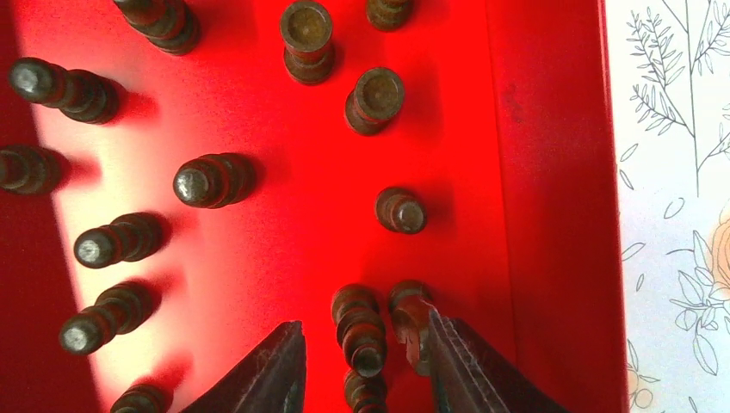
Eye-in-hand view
- In the wrist camera image, what side-to-side and up-down translation aligns the tool tip with the red tray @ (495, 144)?
- Centering the claw on the red tray means moving it 43mm to the right and 36mm up.
- Along the approach vector, what's the offset from the TCP to the red tray?
- Projected onto the approach axis, the distance from the fingertips to the red tray comes to 61mm.
